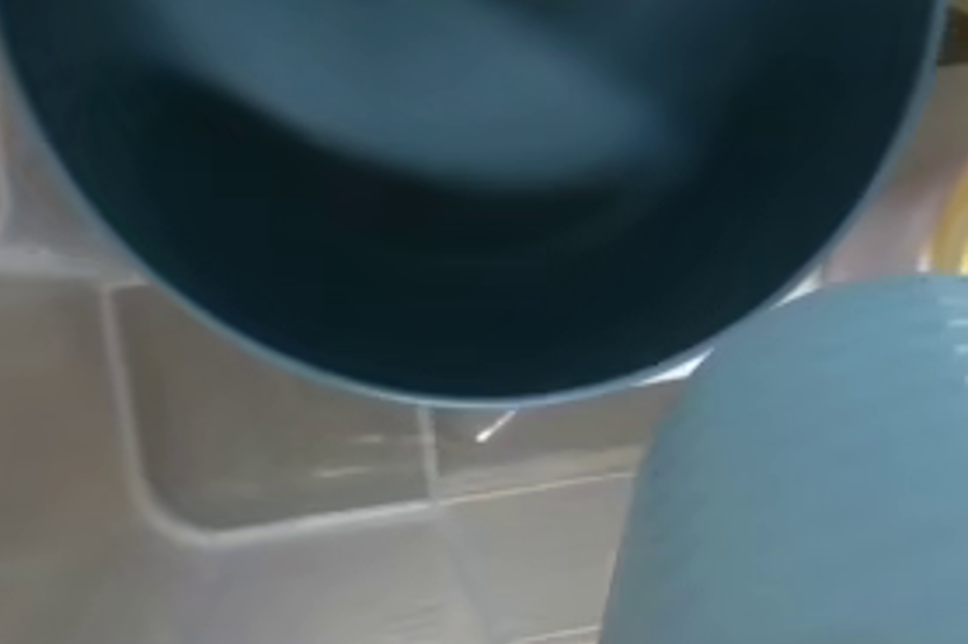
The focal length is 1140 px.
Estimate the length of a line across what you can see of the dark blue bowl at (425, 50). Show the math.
True span ≈ 16.2 cm
Edges: (8, 50), (934, 50)
Span in pixels = 934 - 8 = 926 px
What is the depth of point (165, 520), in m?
0.29
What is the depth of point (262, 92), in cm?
24.4
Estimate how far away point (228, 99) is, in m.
0.24
